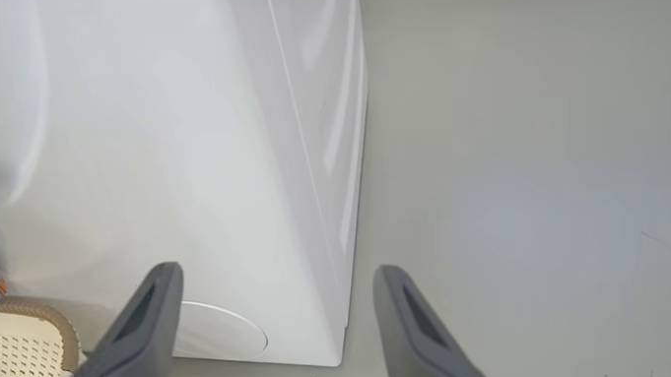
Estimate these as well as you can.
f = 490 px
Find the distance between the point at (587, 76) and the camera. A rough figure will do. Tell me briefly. Roughly 62 cm.
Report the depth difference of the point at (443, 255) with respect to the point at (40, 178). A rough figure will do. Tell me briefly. 24 cm farther.
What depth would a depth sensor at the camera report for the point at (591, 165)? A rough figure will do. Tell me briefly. 53 cm from the camera.
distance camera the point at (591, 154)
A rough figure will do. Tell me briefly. Looks like 54 cm.
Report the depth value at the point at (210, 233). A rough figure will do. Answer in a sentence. It's about 28 cm away.
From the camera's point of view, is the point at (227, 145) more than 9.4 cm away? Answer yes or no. Yes.
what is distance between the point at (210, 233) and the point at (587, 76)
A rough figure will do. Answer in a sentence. They're about 53 cm apart.
